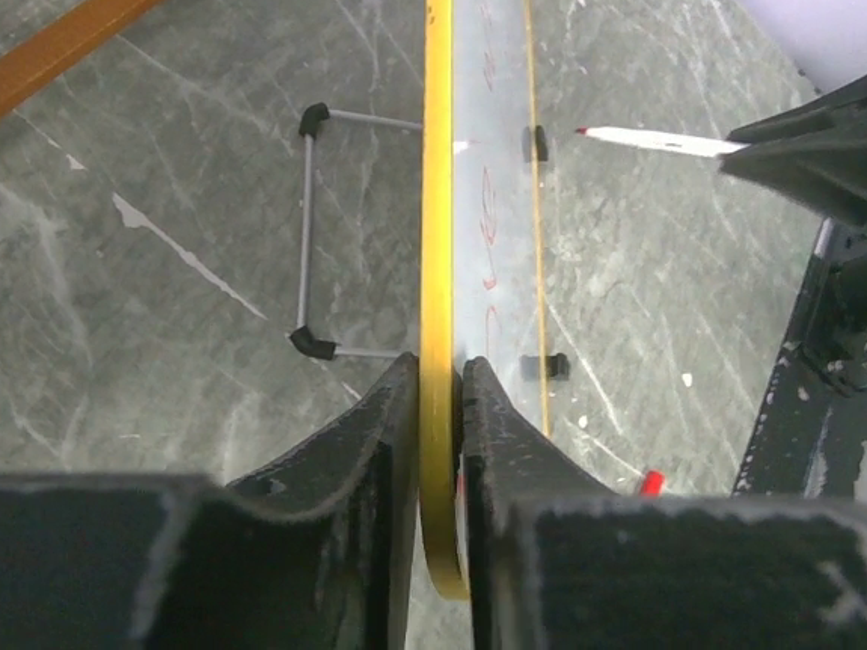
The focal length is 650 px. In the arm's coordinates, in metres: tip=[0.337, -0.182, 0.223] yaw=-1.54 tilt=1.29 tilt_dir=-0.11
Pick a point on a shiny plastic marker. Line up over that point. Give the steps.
Shiny plastic marker: at (638, 137)
Going straight down, the gripper lands at: (265, 462)
Gap right in the image ≈ 0.163 m
Gap up in the image ≈ 0.177 m
Image right, in the arm's axes = (cos(yaw), sin(yaw)) = (cos(-1.54), sin(-1.54)) = (0.031, -1.000)
Image up, in the arm's axes = (-sin(yaw), cos(yaw)) = (1.000, 0.031)
Move = gap right × image right + gap up × image up = 0.163 × (0.031, -1.000) + 0.177 × (1.000, 0.031) = (0.182, -0.158) m
Target = tip + move = (0.337, -0.182) + (0.182, -0.158) = (0.519, -0.340) m
Length of the move = √(0.182² + (-0.158)²) = 0.241 m
Lined up to begin with (within 0.02 m)? 0.241 ≥ 0.02, so no
